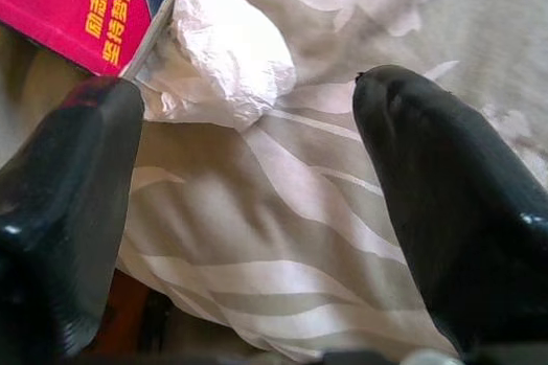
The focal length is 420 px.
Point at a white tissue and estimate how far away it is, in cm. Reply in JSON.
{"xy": [219, 69], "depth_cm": 13.6}
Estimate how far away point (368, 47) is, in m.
0.141
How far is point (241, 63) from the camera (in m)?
0.136
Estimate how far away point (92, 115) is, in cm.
7.0
